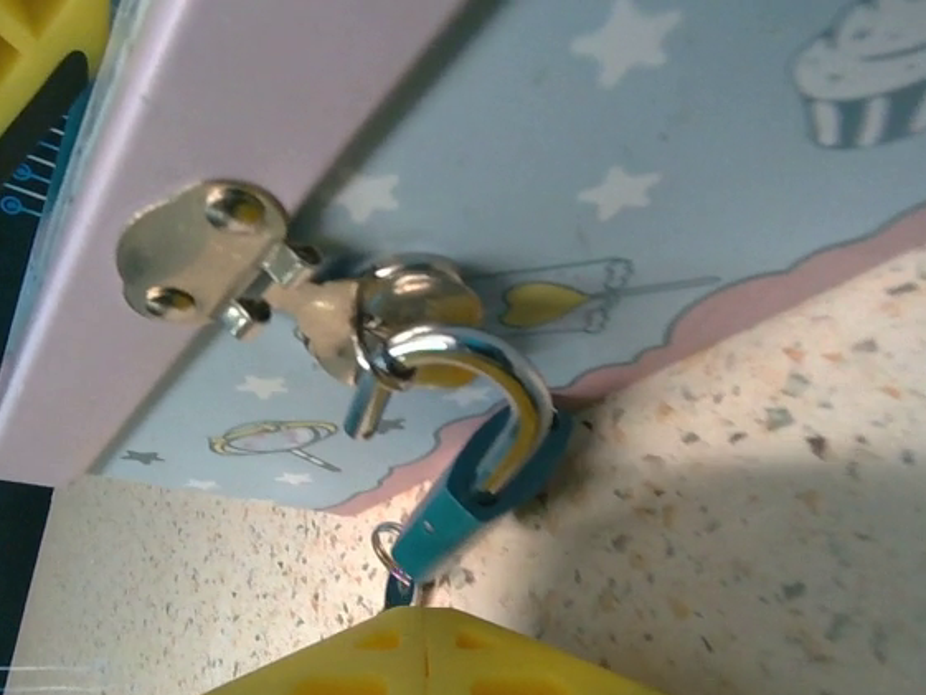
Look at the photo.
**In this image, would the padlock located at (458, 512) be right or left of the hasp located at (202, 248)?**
right

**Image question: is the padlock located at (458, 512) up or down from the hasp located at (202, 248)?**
down

